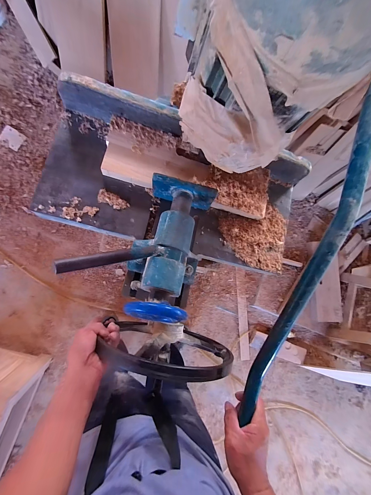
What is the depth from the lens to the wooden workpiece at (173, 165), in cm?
44.6
